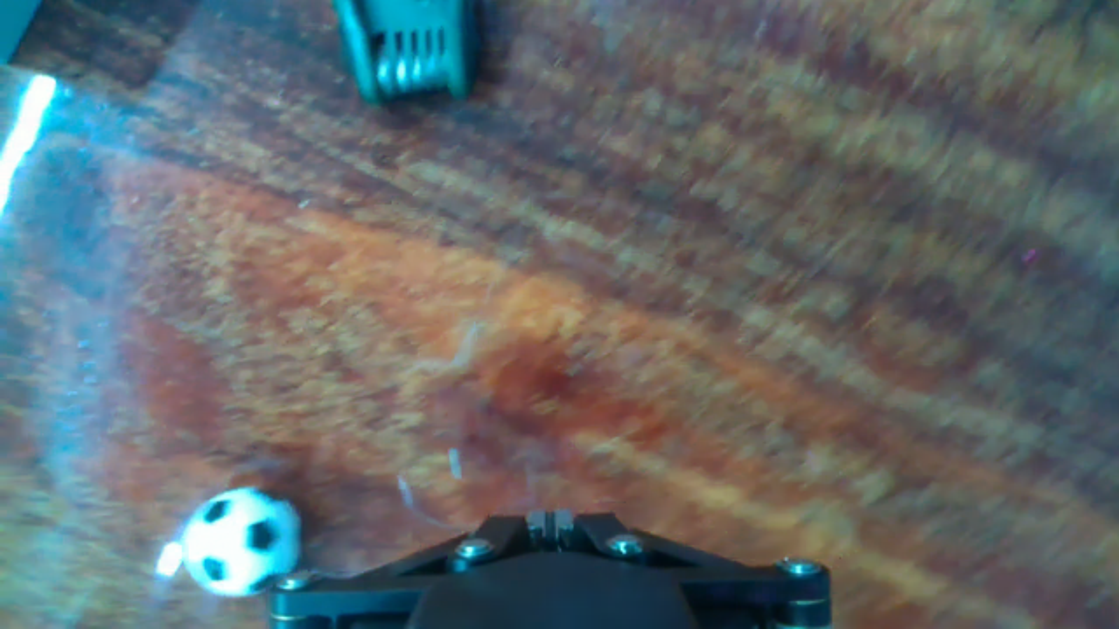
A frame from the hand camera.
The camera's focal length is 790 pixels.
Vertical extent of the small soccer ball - 3 centimetres
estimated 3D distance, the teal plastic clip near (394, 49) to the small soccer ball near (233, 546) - 17 centimetres
